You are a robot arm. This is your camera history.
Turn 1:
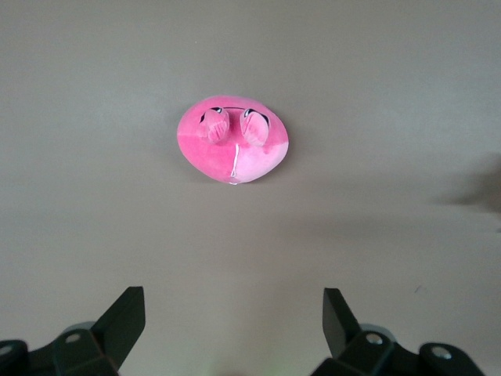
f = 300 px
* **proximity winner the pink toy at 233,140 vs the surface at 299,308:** The pink toy at 233,140.
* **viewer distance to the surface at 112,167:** 615 millimetres.
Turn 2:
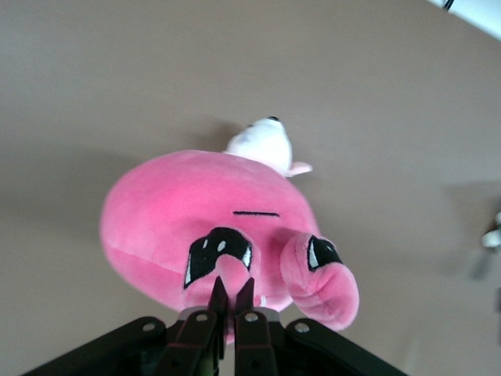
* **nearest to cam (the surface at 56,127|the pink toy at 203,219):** The pink toy at 203,219.
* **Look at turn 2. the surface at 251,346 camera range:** 94 millimetres.
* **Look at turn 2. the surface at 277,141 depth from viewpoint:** 467 millimetres.
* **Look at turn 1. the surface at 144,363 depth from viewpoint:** 689 millimetres.
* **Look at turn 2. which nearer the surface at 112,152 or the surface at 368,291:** The surface at 112,152.
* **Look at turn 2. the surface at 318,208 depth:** 675 millimetres.
